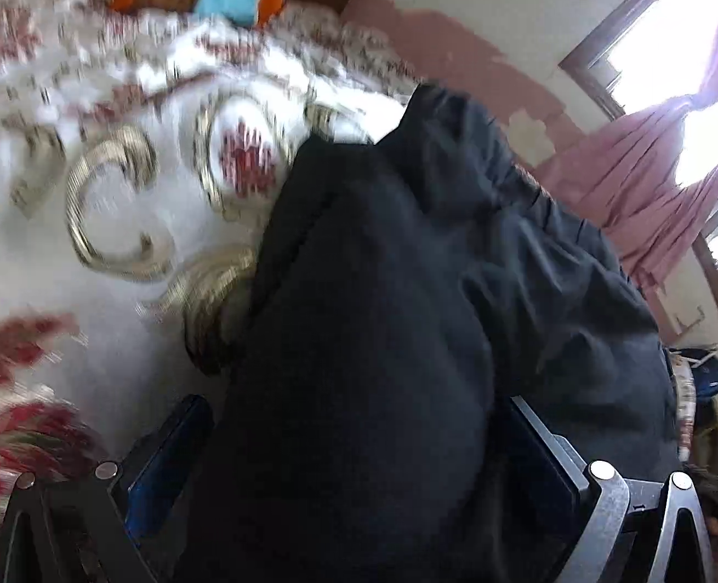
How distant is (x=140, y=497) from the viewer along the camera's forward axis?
5.3 cm

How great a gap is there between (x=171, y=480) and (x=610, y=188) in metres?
1.351

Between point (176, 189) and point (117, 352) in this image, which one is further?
point (176, 189)

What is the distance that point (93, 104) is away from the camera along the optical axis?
195 mm

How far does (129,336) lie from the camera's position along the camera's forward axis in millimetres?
93

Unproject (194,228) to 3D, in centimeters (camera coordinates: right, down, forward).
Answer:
(-6.4, -2.5, 12.0)

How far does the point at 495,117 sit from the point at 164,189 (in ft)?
4.233

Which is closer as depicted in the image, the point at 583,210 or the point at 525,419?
the point at 525,419

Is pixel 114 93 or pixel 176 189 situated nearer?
pixel 176 189

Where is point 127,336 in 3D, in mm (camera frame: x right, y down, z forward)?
(-77, 14, 93)

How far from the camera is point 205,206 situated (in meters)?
0.126

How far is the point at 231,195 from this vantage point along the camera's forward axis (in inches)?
5.28

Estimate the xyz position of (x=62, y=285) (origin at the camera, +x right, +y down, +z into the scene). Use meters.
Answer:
(-0.098, -0.003, 0.080)

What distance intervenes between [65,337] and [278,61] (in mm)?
611

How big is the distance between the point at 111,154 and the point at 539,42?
1389 mm

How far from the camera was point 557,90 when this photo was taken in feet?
3.026

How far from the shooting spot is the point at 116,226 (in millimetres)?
100

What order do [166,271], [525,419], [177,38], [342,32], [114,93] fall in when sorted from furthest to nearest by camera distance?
1. [342,32]
2. [177,38]
3. [114,93]
4. [166,271]
5. [525,419]

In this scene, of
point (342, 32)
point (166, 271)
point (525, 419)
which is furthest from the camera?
point (342, 32)

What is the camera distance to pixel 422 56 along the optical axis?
3.549ft

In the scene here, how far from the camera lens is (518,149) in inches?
43.01

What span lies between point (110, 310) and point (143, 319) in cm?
1.2

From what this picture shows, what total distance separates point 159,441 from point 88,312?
0.167 ft
